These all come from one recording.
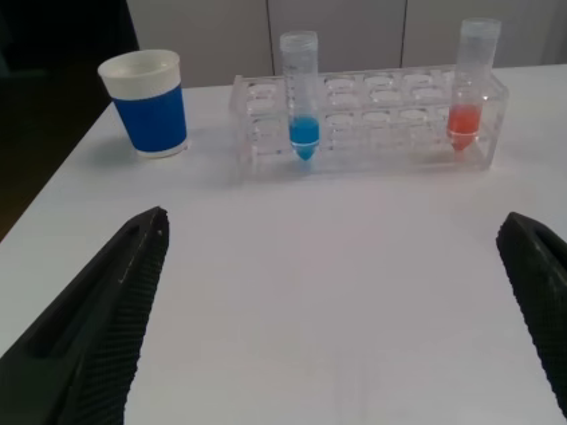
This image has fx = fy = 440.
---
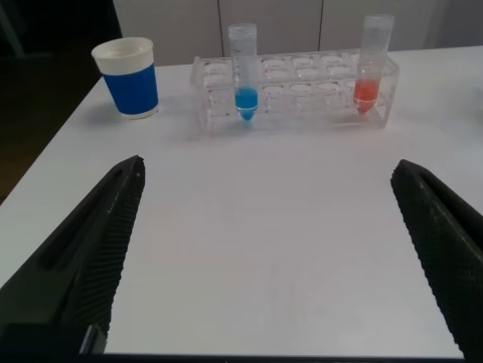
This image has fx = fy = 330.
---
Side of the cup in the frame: left.
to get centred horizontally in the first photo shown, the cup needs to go right.
